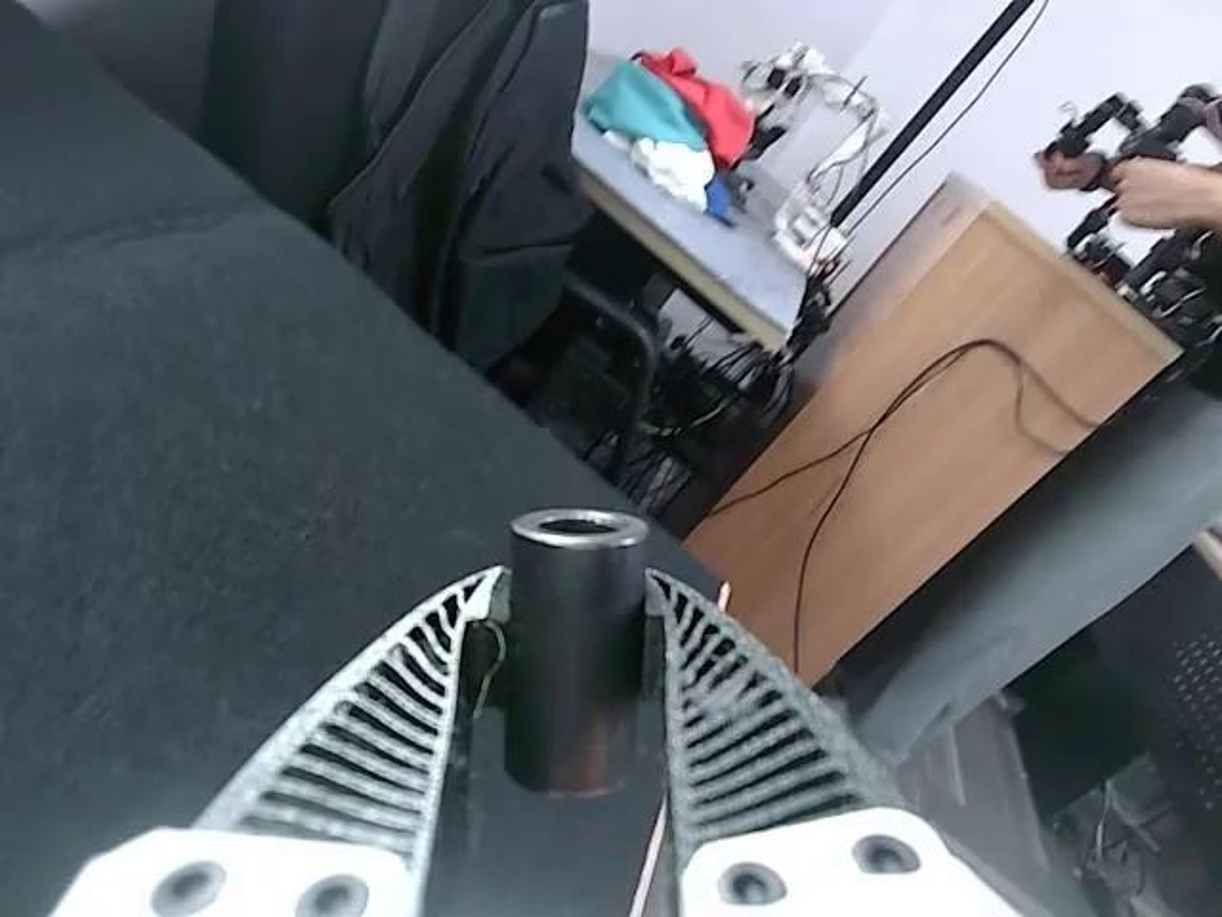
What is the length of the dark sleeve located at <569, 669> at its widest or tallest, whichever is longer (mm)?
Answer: 41 mm
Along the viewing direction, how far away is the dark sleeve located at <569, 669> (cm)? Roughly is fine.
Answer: 12 cm
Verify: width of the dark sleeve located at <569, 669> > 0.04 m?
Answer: no
